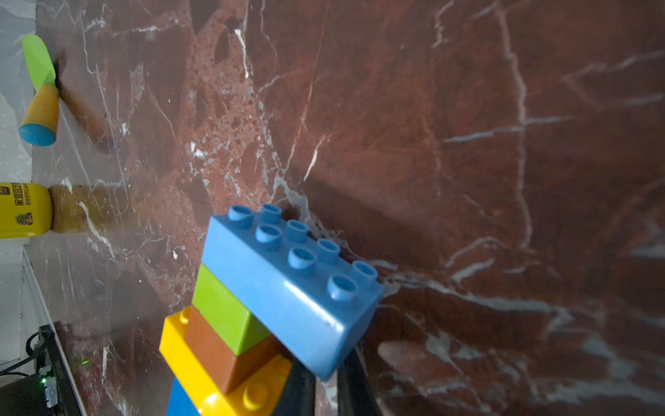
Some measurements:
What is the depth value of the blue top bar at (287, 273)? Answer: The blue top bar at (287, 273) appears at a camera distance of 0.072 m.
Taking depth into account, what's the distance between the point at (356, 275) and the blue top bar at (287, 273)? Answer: The blue top bar at (287, 273) lies at a distance from the point at (356, 275) of about 0.023 m.
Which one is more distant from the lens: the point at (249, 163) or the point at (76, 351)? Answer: Between the point at (249, 163) and the point at (76, 351), the object deeper in the scene is the point at (76, 351).
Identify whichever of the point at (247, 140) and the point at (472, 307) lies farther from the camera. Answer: In this photo, of the point at (247, 140) and the point at (472, 307), the more distant one is the point at (247, 140).
